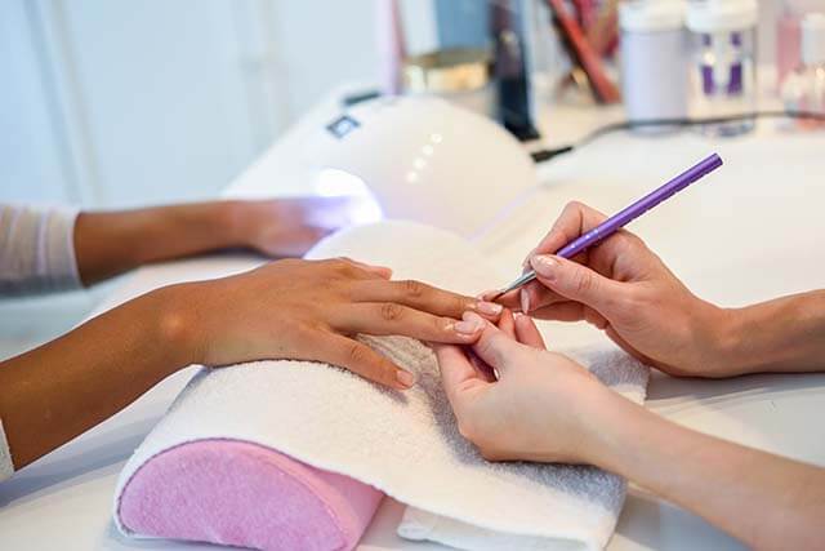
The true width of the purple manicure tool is 0.7 cm.
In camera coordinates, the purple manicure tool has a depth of 98.1 cm.
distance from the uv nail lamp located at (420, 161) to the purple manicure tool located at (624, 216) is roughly 28.7 cm
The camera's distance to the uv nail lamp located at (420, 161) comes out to 124.1 cm.
